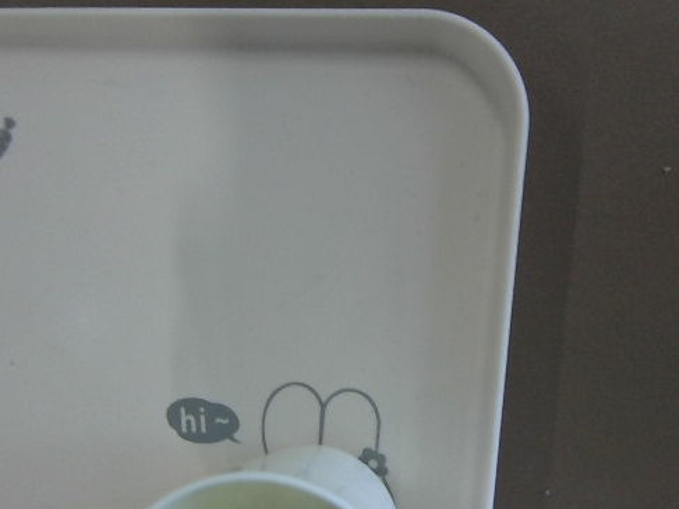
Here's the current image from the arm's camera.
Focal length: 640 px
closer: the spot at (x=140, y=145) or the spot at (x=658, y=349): The spot at (x=658, y=349)
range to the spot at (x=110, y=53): 24.2 centimeters
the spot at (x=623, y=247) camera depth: 19.5 centimeters
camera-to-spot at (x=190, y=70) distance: 23.3 centimeters
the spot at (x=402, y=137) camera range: 21.2 centimeters
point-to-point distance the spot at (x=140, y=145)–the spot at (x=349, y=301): 9.7 centimeters
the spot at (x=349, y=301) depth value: 21.8 centimeters
